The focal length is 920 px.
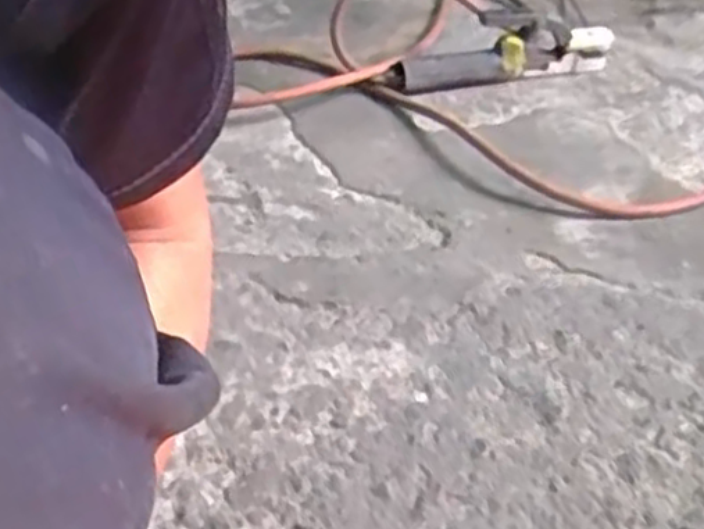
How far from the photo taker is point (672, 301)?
2.260 ft

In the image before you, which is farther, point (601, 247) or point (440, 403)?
point (601, 247)

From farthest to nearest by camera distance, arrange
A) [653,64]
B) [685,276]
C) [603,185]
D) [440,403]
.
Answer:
[653,64] → [603,185] → [685,276] → [440,403]

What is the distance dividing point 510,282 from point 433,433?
16.4 cm

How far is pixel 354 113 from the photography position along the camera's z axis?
2.969 ft

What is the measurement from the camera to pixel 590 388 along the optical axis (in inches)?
24.26

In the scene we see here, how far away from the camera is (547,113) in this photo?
3.019 feet

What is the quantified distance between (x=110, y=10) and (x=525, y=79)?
29.60 inches

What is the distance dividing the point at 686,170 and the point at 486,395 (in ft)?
1.199

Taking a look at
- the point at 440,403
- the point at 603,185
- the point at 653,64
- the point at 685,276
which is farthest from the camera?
the point at 653,64

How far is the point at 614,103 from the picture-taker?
3.089 ft

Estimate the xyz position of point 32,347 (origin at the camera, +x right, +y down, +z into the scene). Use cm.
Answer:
(-4.7, 1.2, 13.0)

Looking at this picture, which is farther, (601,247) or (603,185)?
(603,185)

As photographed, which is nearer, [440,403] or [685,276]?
[440,403]

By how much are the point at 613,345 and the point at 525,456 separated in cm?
12.2

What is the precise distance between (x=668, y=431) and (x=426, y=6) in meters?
0.649

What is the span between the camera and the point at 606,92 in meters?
0.955

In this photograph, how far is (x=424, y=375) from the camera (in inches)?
24.28

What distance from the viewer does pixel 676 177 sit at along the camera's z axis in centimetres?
84.6

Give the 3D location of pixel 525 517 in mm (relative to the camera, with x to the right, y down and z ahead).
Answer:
(101, 149, 543)

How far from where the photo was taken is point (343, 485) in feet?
1.812

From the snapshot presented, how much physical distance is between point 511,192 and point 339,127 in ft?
0.606

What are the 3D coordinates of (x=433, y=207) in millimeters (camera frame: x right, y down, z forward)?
(67, -46, 783)
